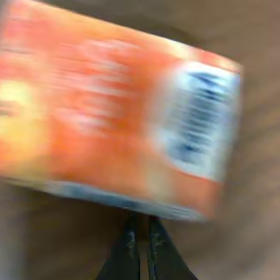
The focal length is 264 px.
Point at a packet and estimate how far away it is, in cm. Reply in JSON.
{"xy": [97, 121], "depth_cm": 7.2}
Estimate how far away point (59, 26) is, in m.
0.07
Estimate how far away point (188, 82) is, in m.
0.08
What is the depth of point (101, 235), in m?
0.10
